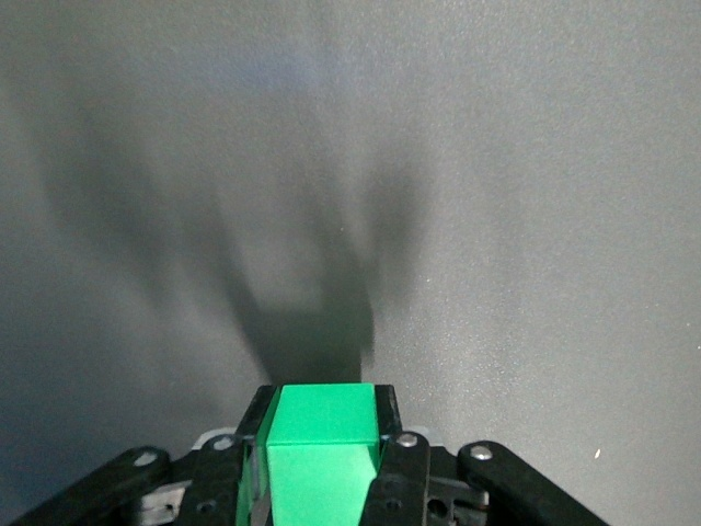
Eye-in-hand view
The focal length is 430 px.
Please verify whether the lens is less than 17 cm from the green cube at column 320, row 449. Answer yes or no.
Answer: yes
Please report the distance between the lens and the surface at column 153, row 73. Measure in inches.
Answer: 5.6
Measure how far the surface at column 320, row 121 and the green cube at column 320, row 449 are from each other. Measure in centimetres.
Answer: 10.6
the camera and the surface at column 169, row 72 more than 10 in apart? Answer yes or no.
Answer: no
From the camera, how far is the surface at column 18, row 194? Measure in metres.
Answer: 0.158
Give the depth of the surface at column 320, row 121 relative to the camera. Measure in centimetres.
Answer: 14.6
